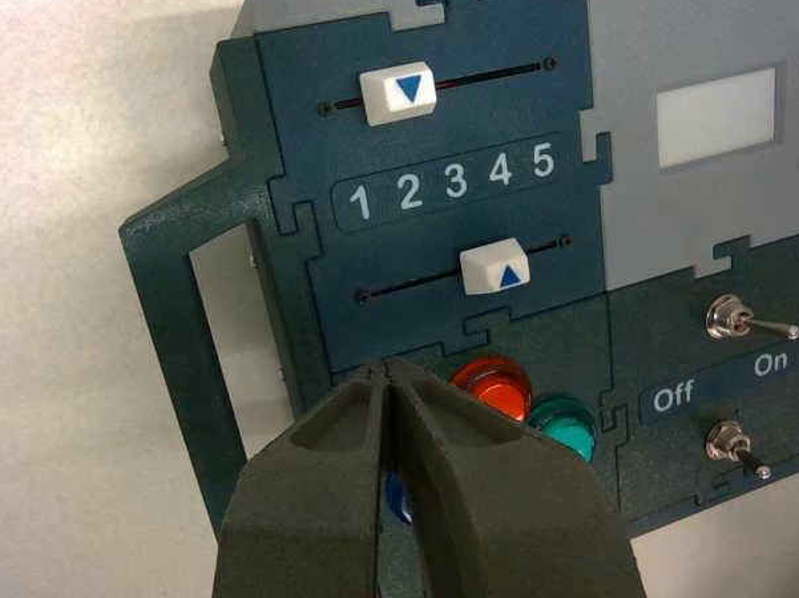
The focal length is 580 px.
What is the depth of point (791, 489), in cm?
34.2
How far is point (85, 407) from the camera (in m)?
0.232
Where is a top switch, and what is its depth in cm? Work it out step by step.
Location: (398, 89)
Edges: (364, 100), (435, 86)
Apparent size = sqrt((435 - 364)**2 + (100 - 86)**2) = 72 px
Physical size ~ 2.0 cm
Distance from the camera = focal length * physical size / apparent size = 580 * 2.0 / 72 = 16.1 cm
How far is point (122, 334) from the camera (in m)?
0.229
